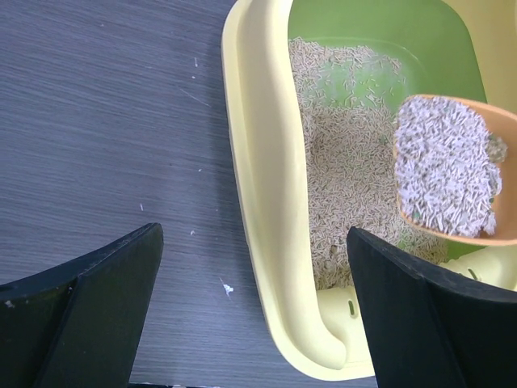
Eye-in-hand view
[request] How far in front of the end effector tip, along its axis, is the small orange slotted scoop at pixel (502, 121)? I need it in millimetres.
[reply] 97 millimetres
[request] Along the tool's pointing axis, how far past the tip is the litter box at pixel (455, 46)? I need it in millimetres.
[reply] 232 millimetres
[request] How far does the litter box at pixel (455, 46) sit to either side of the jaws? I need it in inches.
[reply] Right by 8 inches
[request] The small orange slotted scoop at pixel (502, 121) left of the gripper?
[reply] No
